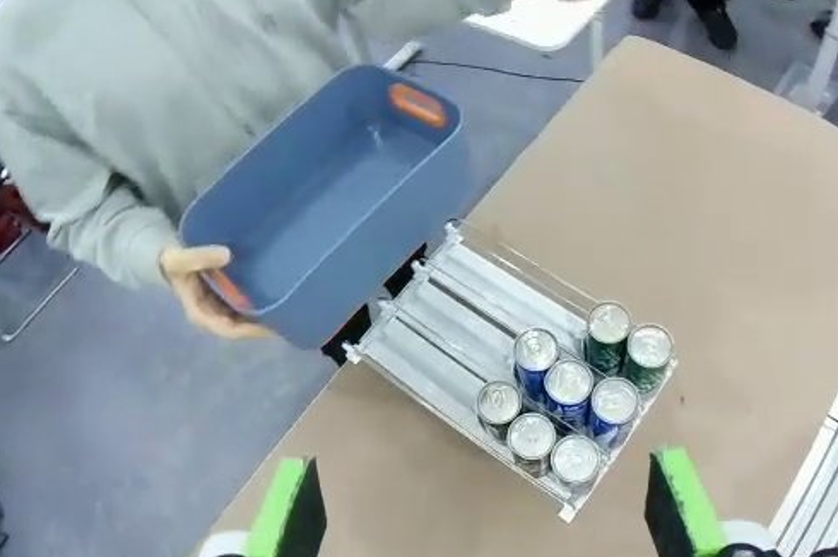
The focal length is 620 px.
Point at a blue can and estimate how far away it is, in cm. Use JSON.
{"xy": [570, 383], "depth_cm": 64.7}
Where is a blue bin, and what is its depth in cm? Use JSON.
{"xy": [322, 209], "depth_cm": 74.4}
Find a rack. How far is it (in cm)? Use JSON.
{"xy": [440, 344], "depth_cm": 83.7}
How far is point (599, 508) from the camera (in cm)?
71.5
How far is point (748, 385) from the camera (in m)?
0.76
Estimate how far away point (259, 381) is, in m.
1.82
